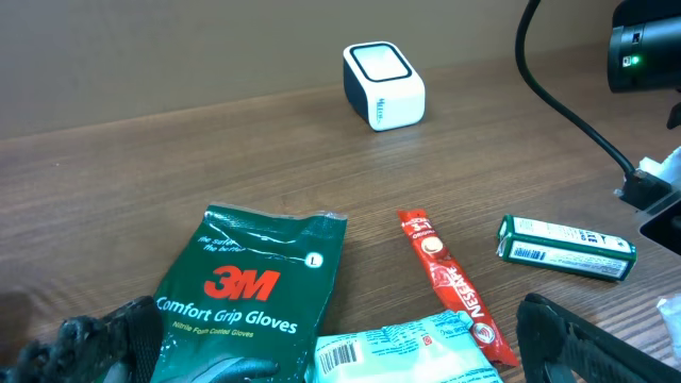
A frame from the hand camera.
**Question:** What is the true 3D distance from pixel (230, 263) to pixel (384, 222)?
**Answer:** 150 mm

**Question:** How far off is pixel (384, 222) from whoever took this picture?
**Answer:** 343 mm

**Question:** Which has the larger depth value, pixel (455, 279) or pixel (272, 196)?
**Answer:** pixel (272, 196)

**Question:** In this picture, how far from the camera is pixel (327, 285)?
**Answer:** 258 mm

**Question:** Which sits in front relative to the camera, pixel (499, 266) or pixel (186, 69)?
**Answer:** pixel (499, 266)

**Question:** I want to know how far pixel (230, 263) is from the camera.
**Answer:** 282 mm

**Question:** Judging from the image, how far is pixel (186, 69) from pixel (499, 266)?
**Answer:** 506 mm

